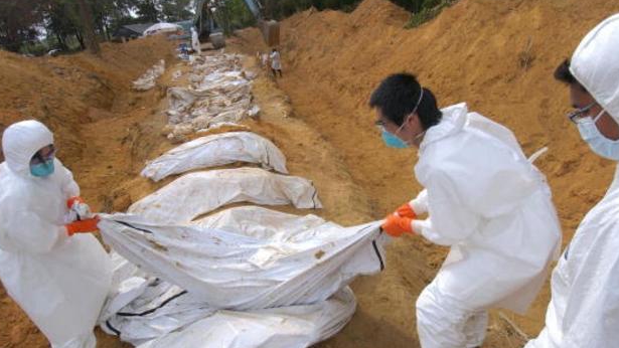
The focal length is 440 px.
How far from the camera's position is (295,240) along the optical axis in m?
3.24

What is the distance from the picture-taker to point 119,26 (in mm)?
35338

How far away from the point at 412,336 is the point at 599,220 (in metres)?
2.22

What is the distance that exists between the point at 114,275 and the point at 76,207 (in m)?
0.89

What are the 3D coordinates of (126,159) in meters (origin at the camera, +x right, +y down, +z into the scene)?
(-3.42, -0.27, 8.29)

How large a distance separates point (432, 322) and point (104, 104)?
12.3m

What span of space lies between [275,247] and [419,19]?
10.2m

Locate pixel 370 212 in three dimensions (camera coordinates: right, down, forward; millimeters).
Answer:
(718, 452, 5119)

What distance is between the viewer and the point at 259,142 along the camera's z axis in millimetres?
5704

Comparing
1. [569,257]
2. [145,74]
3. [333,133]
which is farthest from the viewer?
[145,74]

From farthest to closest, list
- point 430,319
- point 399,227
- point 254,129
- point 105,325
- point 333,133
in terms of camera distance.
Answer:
point 333,133
point 254,129
point 105,325
point 399,227
point 430,319

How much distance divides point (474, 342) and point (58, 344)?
2.73 metres

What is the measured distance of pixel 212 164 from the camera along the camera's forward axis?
18.2 feet

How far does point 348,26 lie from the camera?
48.5 feet

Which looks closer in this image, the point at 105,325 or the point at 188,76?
the point at 105,325

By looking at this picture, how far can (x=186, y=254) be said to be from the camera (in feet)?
10.2

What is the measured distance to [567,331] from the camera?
3.94 feet

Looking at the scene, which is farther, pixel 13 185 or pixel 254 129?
pixel 254 129

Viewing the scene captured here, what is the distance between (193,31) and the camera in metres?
19.3

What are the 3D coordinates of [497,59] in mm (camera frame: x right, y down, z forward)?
(3413, -2071, 7861)

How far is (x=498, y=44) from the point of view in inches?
316

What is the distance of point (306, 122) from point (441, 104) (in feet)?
9.81

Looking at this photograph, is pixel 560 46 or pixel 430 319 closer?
pixel 430 319
